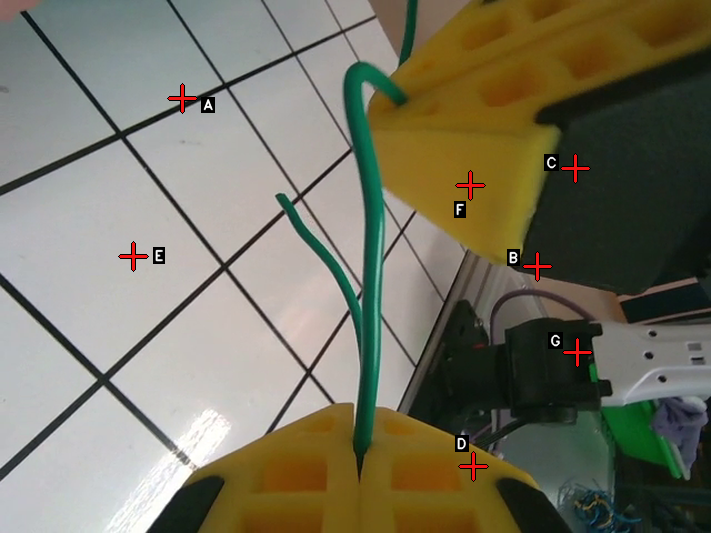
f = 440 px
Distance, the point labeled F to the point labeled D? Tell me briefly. About 4.8 centimeters.
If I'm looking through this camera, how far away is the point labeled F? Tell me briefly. I'd estimate 8.1 centimeters.
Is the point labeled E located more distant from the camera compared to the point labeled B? yes
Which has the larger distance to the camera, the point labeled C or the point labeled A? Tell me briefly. The point labeled A, by depth.
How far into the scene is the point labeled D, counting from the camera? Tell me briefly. Roughly 6.7 centimeters from the viewpoint.
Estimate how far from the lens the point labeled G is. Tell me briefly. It's about 35.7 centimeters away.
